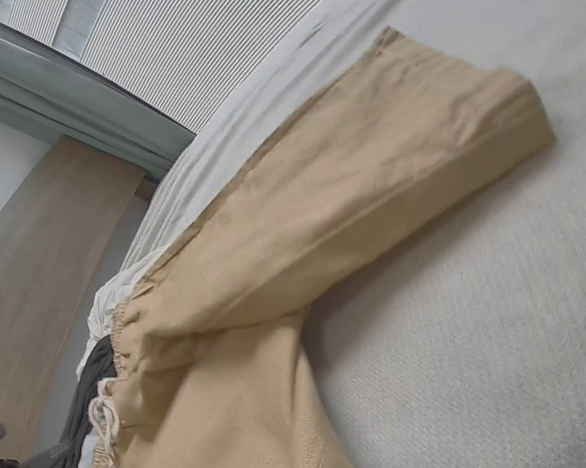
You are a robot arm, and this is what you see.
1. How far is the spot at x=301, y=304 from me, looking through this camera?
About 0.139 metres.
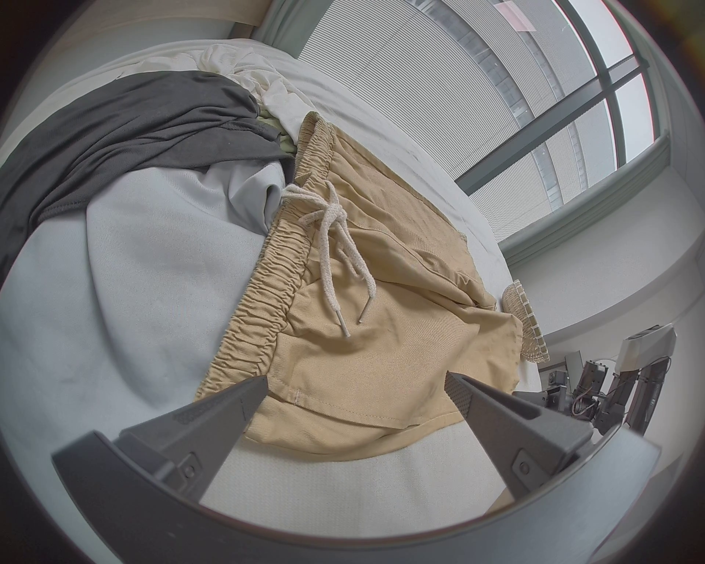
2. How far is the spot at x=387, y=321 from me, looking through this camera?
About 0.171 metres.
